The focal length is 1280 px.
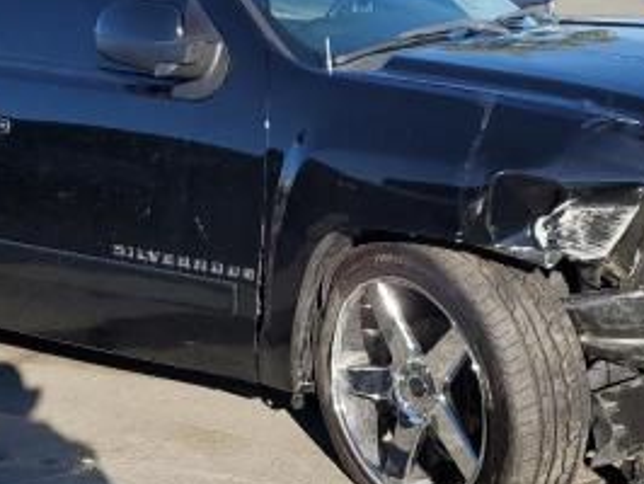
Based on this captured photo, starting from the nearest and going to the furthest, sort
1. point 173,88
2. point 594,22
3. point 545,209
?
1. point 545,209
2. point 173,88
3. point 594,22

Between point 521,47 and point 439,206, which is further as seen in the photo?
point 521,47

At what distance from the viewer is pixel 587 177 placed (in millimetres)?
3157

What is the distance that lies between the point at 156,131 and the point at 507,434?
1.37 meters

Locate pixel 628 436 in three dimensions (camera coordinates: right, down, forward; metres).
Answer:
(0.82, 0.52, 3.46)

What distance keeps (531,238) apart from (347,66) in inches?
32.8

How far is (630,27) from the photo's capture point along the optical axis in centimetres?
452

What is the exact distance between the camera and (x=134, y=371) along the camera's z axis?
195 inches

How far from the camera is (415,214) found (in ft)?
11.1

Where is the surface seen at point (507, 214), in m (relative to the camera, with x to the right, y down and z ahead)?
(0.46, -0.07, 3.23)

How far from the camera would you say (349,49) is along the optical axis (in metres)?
3.86

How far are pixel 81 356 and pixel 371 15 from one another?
1.91m

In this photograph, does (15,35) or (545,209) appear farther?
(15,35)

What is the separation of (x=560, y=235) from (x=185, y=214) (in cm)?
116

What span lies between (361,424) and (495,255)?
2.32 feet

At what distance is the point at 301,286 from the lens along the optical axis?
12.1 feet

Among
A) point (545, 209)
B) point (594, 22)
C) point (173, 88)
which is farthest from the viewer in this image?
point (594, 22)

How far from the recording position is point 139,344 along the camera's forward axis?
4.10 meters

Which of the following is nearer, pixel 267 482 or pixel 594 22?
pixel 267 482

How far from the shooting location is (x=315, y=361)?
12.5ft

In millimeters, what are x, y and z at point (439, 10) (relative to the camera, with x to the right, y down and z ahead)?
(400, -789, 4408)

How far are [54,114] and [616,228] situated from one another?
5.85 ft

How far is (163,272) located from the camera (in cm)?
391
